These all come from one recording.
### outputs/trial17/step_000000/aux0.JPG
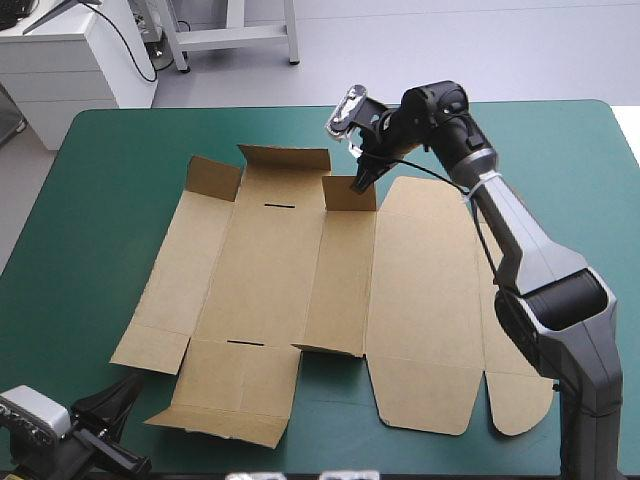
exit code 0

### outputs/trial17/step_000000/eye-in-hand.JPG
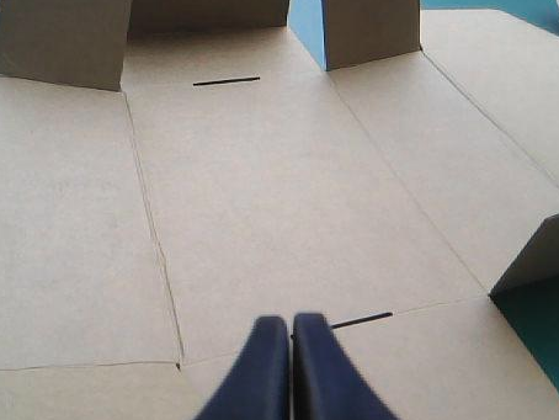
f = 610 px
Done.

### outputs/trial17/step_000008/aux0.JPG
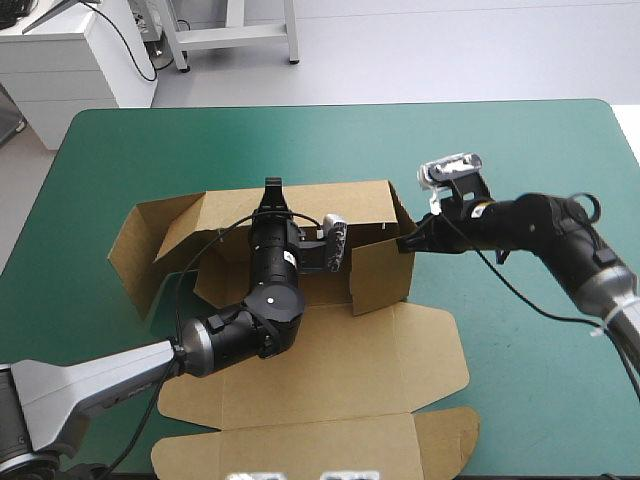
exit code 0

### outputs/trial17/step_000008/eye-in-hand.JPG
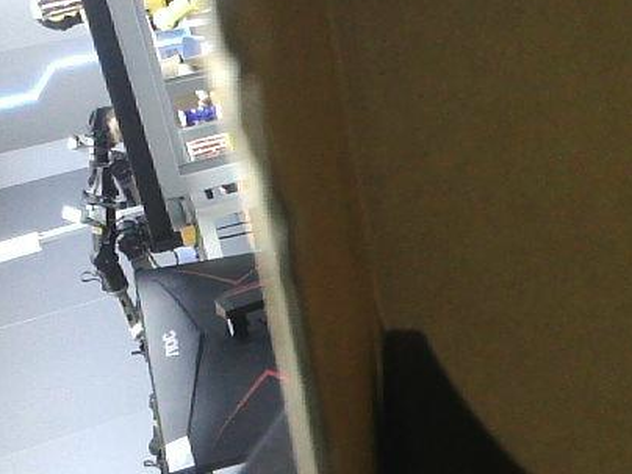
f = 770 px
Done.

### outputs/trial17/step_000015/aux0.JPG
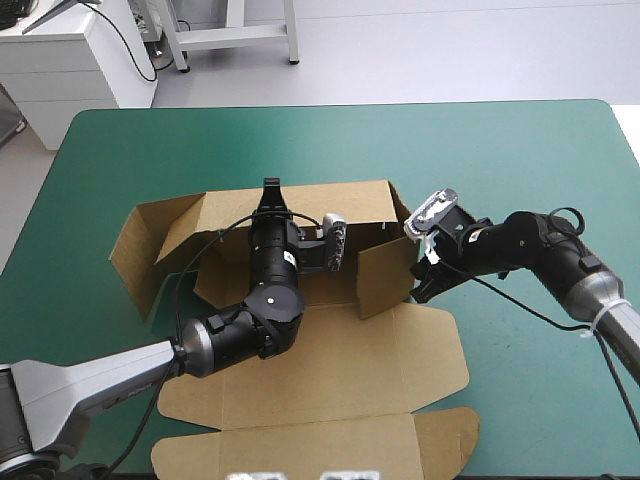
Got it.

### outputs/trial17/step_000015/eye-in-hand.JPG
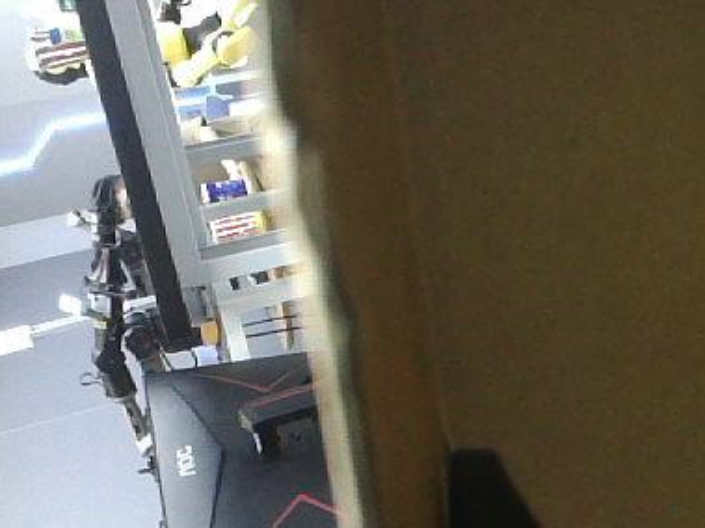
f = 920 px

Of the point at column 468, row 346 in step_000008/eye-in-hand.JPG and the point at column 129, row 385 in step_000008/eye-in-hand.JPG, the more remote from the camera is the point at column 129, row 385 in step_000008/eye-in-hand.JPG.
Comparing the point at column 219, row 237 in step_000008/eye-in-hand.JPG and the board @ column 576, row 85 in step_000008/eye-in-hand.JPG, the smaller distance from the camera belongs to the board @ column 576, row 85 in step_000008/eye-in-hand.JPG.
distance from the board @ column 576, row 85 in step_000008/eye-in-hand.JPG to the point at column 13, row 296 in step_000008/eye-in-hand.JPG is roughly 4140 mm
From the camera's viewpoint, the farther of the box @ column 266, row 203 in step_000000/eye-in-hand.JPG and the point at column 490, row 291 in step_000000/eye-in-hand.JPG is the box @ column 266, row 203 in step_000000/eye-in-hand.JPG.
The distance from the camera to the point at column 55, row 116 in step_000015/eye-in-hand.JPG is 4610 mm.
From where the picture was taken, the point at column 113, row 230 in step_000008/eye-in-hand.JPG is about 2178 mm away.
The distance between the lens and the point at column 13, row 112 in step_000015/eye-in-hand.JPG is 4561 mm.
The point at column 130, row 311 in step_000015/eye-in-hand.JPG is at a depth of 2188 mm.
